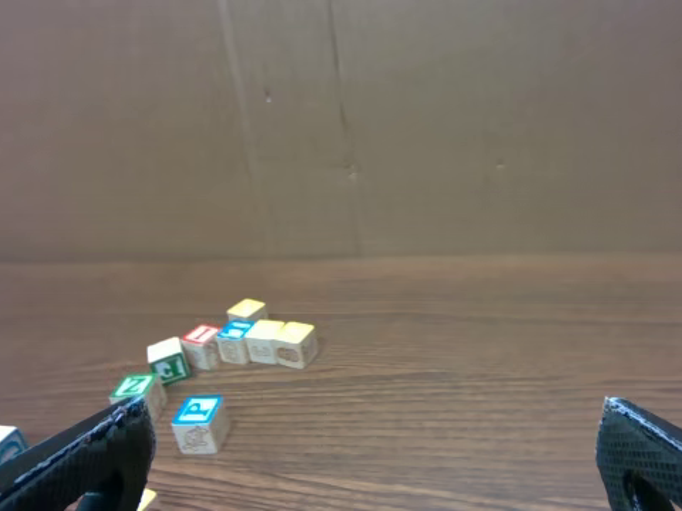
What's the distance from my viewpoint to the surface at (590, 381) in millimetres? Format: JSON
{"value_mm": 364}
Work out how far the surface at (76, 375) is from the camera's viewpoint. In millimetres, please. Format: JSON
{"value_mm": 483}
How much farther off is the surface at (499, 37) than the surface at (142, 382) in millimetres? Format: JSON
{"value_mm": 96}
